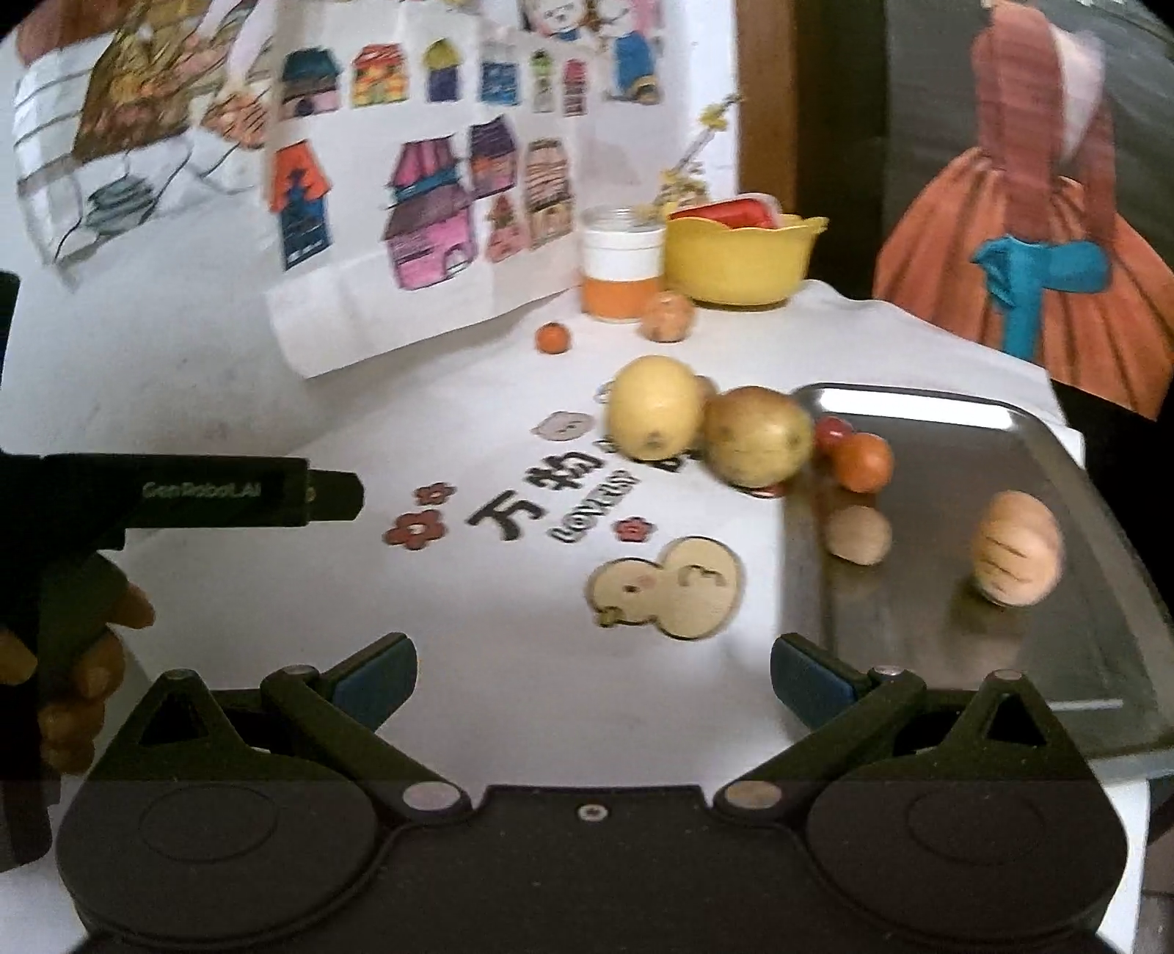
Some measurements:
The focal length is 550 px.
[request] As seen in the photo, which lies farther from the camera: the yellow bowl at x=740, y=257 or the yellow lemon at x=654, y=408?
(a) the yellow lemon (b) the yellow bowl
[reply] (b) the yellow bowl
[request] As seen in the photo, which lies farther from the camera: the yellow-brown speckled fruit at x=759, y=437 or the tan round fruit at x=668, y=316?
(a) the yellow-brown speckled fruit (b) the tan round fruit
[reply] (b) the tan round fruit
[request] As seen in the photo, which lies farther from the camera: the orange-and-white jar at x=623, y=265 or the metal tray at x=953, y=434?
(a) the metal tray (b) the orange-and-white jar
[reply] (b) the orange-and-white jar
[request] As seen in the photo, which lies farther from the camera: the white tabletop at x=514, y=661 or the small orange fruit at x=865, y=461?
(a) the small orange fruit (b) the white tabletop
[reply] (a) the small orange fruit
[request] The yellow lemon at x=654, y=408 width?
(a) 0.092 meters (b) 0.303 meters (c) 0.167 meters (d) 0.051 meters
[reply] (d) 0.051 meters
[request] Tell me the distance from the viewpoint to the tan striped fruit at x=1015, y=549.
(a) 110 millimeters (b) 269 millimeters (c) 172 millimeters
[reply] (c) 172 millimeters
